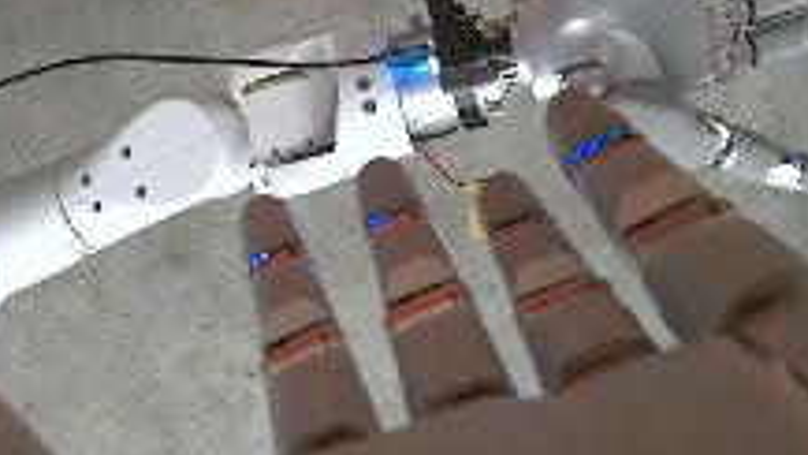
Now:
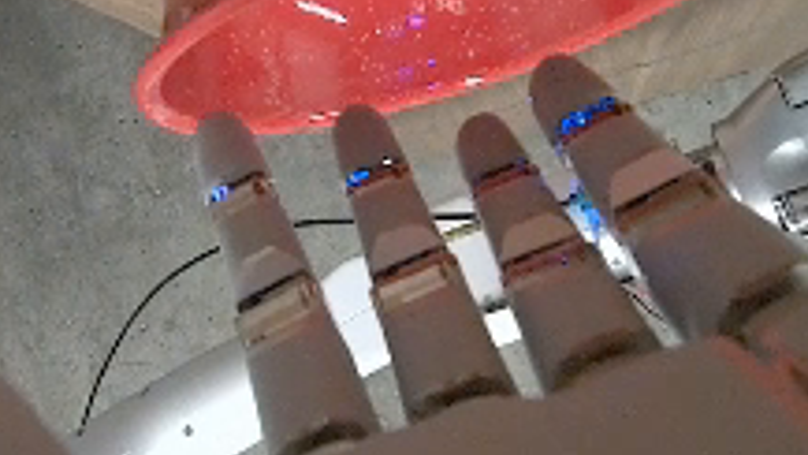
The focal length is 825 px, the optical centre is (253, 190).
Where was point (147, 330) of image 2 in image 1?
out of view
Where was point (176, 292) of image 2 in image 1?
out of view
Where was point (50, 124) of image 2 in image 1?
out of view
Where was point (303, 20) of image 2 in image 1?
out of view
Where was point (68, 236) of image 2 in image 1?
out of view
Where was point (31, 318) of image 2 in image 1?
out of view
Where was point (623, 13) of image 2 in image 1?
out of view
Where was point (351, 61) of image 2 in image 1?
out of view
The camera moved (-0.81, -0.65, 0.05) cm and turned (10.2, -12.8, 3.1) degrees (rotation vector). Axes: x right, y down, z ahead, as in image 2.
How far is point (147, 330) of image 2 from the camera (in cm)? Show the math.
In image 1: out of view, so can't triangulate
Depth ≈ 108.8 cm
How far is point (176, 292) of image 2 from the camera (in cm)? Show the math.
In image 1: out of view, so can't triangulate
Depth ≈ 107.2 cm
